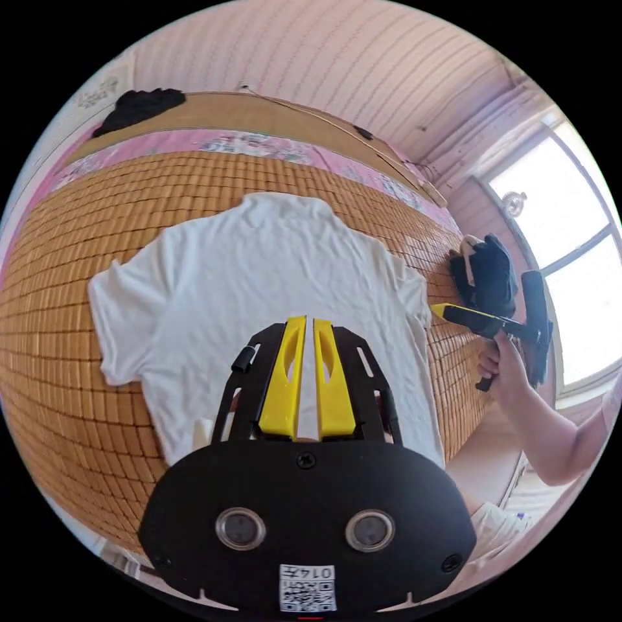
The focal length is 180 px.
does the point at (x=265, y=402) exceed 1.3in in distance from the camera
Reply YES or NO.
YES.
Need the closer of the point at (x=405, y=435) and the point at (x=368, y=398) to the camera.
The point at (x=368, y=398).
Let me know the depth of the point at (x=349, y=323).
10.5in.
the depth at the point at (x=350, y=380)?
3.1in.
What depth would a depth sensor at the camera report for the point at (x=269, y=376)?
3.1in.
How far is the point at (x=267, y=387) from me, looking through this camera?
2.9in.
